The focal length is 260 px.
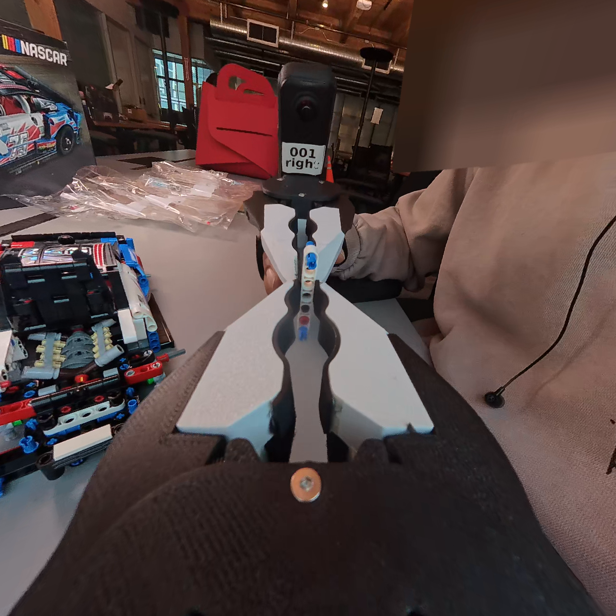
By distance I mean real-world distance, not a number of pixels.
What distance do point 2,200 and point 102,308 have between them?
488mm

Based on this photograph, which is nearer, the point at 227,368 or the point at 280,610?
the point at 280,610

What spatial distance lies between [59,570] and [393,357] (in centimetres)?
8.6

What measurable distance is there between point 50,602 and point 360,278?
0.375 meters

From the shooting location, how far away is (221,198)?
51.8cm

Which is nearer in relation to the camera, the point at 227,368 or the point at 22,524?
the point at 227,368

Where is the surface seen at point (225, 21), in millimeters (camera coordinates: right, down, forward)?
(-1581, -5481, 4947)

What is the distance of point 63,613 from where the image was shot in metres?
0.036

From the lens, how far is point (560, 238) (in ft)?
0.632

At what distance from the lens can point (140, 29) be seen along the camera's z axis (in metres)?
4.547

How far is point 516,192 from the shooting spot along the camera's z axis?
0.237m

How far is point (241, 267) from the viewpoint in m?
0.410

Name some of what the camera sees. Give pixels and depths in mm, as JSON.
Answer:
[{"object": "red pin", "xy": [304, 320], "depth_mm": 146}, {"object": "bench", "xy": [206, 276], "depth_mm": 368}, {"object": "blue pin", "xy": [310, 260], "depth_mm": 128}, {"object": "white holed beam", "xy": [306, 293], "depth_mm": 137}, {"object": "red paper bag", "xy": [236, 123], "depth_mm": 874}, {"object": "half-built car", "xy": [70, 336], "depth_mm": 192}]

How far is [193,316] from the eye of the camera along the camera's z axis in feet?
0.945

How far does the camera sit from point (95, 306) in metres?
0.191

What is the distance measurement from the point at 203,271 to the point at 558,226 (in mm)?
390

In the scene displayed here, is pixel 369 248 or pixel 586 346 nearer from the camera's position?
pixel 586 346

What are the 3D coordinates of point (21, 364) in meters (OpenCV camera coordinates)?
(-0.212, 0.042, 0.191)
